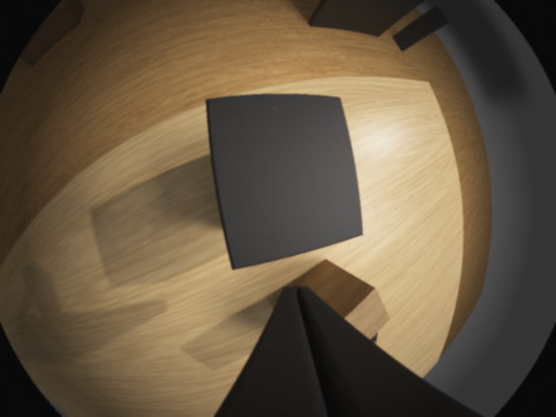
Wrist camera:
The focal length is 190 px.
1. Give the 3D distance separating the spot at pixel (148,222) and the block located at (282,175). Reply in plain English.
The distance of the spot at pixel (148,222) from the block located at (282,175) is about 11.8 cm.
2. Give the 3D distance separating the spot at pixel (362,181) and the spot at pixel (234,72). Reply in plain English.
The distance of the spot at pixel (362,181) from the spot at pixel (234,72) is about 92.1 cm.
3. Give the 3D distance separating the spot at pixel (390,218) and the spot at pixel (373,175). Reply in plain English.
The distance of the spot at pixel (390,218) from the spot at pixel (373,175) is about 5.2 cm.
4. Give the 3D distance separating the spot at pixel (78,142) and the spot at pixel (380,173). Reply in plain English.
The distance of the spot at pixel (78,142) from the spot at pixel (380,173) is about 126.7 cm.
5. How far is the spot at pixel (148,222) from me, looking through this camera? Reply in plain English.
From the viewpoint of this photo, the spot at pixel (148,222) is 11.9 cm away.
